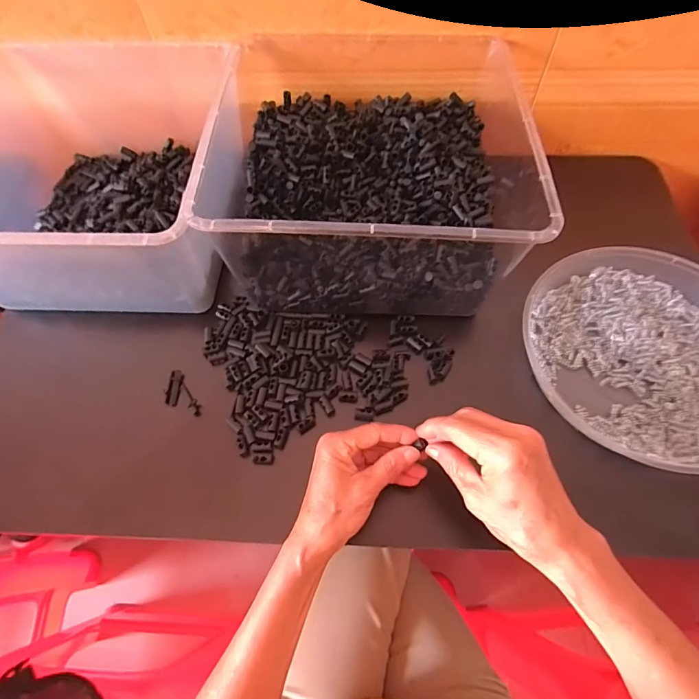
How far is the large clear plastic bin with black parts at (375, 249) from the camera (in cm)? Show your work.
Endpoints: (189, 216), (563, 216)
Physical size: about 40.4 cm
Size in the image = 563 - 189 = 374 px
Focal length: about 410 px
Distance = focal length * physical size / size in the image = 410 * 40.4 / 374 = 44.3 cm
